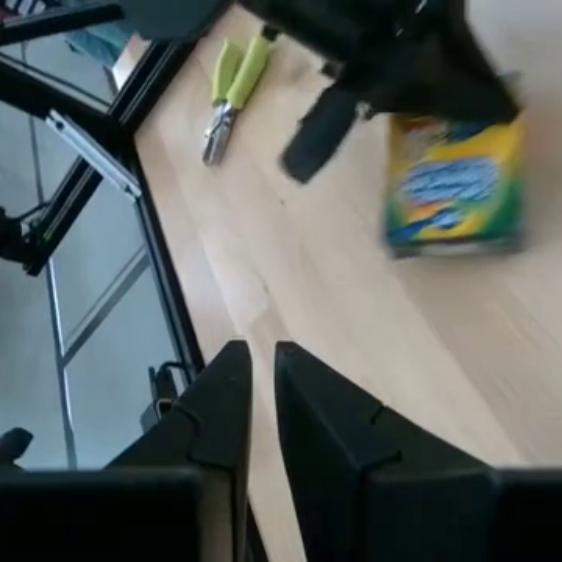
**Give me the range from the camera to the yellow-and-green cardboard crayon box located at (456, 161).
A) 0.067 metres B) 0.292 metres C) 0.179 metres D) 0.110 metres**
B) 0.292 metres

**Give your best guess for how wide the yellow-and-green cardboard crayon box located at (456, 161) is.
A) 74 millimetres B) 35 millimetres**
A) 74 millimetres

